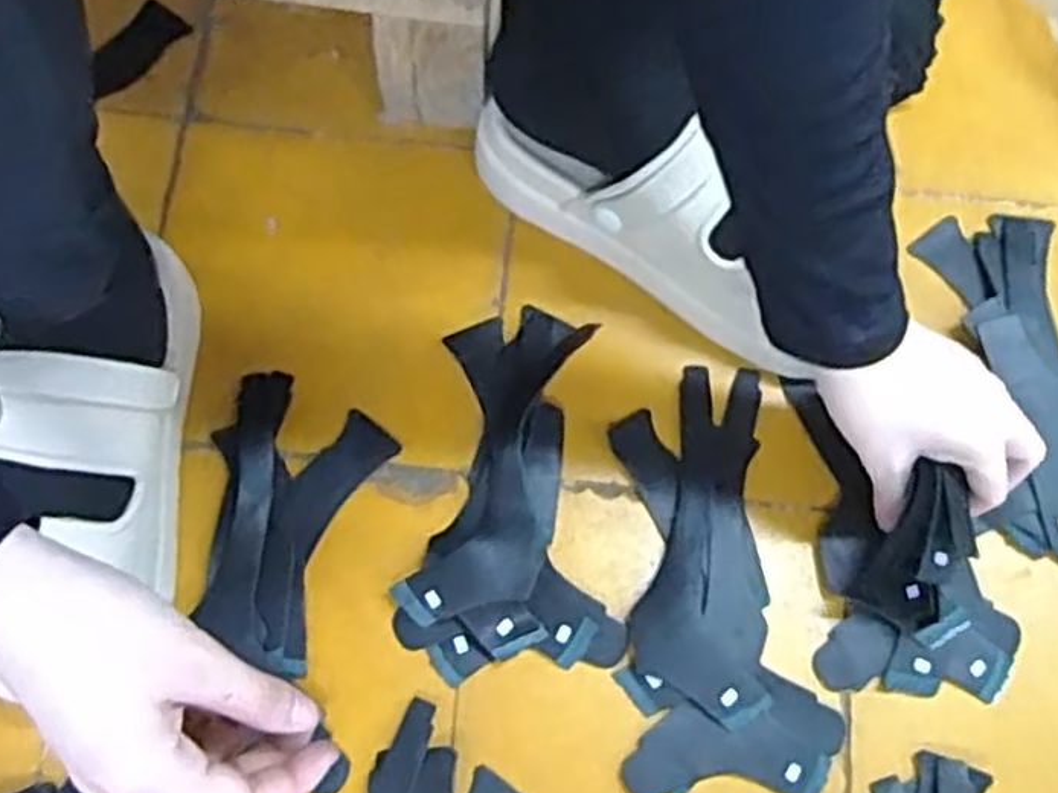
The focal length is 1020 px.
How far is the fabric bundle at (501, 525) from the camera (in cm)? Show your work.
Edge pixels: (530, 306), (565, 668)
True size ≈ 19.4 cm
Size in pixels = √((565 - 530)² + (668 - 306)²) = 364 px
Distance = focal length × true size / size in pixels = 1020 × 19.4 / 364 = 54.4 cm
